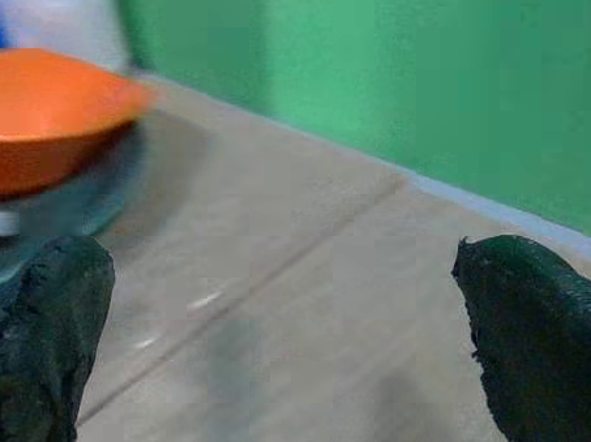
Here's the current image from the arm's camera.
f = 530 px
Pixel x=37, y=14 sits 40.5 centimeters from the camera.
Of the pair pixel x=261, y=55 and pixel x=368, y=14, the one farther out is pixel x=261, y=55.
From the camera's viewpoint, the closer of pixel x=103, y=12 and pixel x=526, y=329 is pixel x=526, y=329.
The additional distance from the camera to pixel x=504, y=209, beyond pixel x=184, y=410, is 9.4 centimeters.
The 3D distance between pixel x=37, y=14 and pixel x=504, y=209 comes to 37.3 centimeters.
The distance from pixel x=184, y=410 to pixel x=526, y=329 is 16.6 centimeters.
